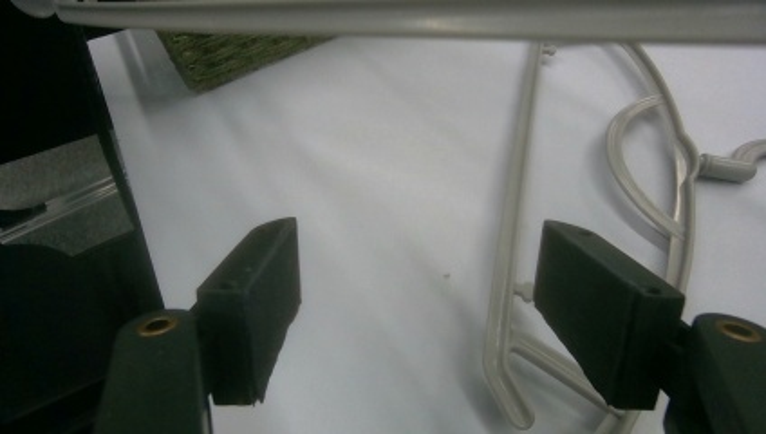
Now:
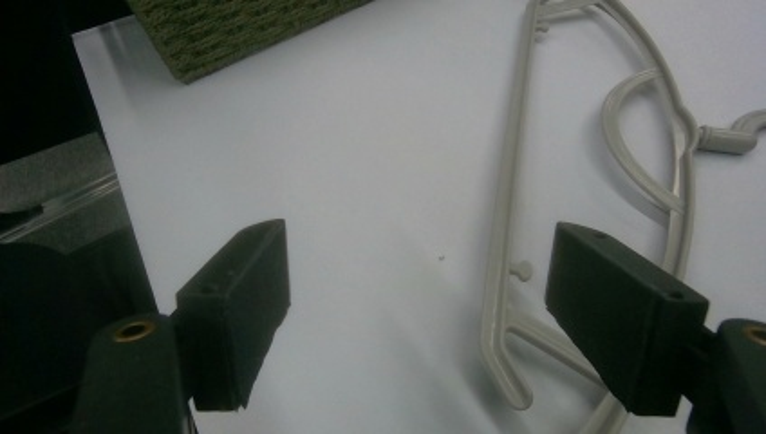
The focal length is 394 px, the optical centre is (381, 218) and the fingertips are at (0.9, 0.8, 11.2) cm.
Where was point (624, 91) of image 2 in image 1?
[628, 116]
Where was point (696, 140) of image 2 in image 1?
[697, 167]
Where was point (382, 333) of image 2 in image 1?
[387, 347]
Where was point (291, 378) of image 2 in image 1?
[298, 387]
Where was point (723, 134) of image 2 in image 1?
[724, 163]
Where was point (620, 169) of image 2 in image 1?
[623, 193]
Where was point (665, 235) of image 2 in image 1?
[665, 260]
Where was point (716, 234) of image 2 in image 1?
[715, 260]
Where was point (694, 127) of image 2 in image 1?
[696, 154]
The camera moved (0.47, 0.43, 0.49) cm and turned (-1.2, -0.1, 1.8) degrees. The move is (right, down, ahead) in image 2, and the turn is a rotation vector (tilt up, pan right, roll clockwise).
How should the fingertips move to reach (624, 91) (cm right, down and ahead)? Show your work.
In image 1: (628, 116)
Lens distortion: small
Without the rotation = (628, 116) rotated by (1.2, 0.1, -1.8) degrees = (627, 99)
Disparity in y = 99 - 91 = 8 px, too small to triangulate
Estimated depth ≈ 25.0 cm
Right of the camera ≈ 15.6 cm
Down from the camera ≈ -8.1 cm
From the fingertips = (right, down, depth) - fingertips = (15.6, -8.1, 25.0) - (0.9, 0.8, 11.2) = (14.7, -8.9, 13.8) cm
Between the fingers? no
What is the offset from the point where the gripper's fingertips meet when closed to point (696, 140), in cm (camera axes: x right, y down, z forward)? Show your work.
In image 1: (697, 167)
Lens distortion: small
Without the rotation = (697, 167) rotated by (1.2, 0.1, -1.8) degrees = (697, 149)
Disparity in y = 149 - 140 = 9 px, too small to triangulate
Estimated depth ≈ 21.6 cm
Right of the camera ≈ 17.5 cm
Down from the camera ≈ -4.3 cm
From the fingertips = (right, down, depth) - fingertips = (17.5, -4.3, 21.6) - (0.9, 0.8, 11.2) = (16.6, -5.1, 10.4) cm
Between the fingers? no
